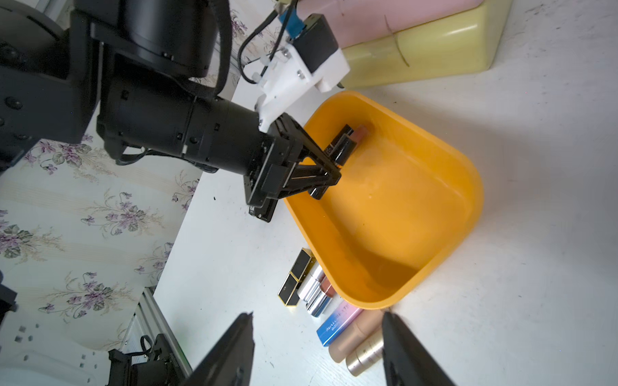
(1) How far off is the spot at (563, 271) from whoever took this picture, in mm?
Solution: 179
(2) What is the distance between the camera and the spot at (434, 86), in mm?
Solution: 299
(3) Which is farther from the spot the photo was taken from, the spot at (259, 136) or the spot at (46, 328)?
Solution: spot at (46, 328)
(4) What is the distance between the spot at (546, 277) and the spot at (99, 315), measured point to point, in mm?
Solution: 918
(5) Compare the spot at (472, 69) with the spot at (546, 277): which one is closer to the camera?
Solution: spot at (546, 277)
